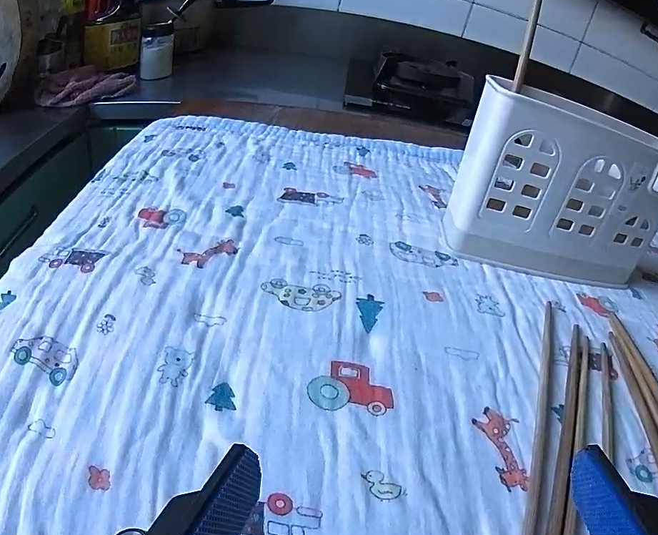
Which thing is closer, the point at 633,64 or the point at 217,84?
the point at 217,84

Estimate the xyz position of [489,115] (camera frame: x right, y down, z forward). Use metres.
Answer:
(0.111, -0.114, 0.293)

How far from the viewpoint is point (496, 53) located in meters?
1.017

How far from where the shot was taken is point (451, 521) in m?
0.173

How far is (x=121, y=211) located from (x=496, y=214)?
31.3cm

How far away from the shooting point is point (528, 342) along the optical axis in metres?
0.274

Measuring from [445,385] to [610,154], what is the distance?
0.215 metres

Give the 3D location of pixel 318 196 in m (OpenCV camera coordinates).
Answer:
(-0.011, -0.065, 0.403)

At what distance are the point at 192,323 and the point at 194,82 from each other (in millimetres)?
626

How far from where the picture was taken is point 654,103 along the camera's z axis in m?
1.034

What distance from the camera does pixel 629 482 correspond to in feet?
0.608

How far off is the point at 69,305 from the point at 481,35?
1.142 meters

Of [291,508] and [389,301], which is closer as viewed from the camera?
[291,508]

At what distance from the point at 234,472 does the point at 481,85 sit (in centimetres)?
118.5

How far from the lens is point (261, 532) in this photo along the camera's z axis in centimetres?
16.3

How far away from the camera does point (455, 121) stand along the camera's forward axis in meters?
0.744

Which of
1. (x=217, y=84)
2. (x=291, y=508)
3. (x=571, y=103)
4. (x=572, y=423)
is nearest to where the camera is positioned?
(x=291, y=508)

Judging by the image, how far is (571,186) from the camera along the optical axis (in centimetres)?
29.8

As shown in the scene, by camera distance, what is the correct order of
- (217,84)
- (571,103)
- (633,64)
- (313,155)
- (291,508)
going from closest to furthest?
(291,508) < (571,103) < (313,155) < (217,84) < (633,64)

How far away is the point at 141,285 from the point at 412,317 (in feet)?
0.598

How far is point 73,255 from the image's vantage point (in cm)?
29.3

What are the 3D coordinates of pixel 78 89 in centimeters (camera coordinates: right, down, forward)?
(-43.6, -31.1, 62.0)

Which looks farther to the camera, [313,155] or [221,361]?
[313,155]
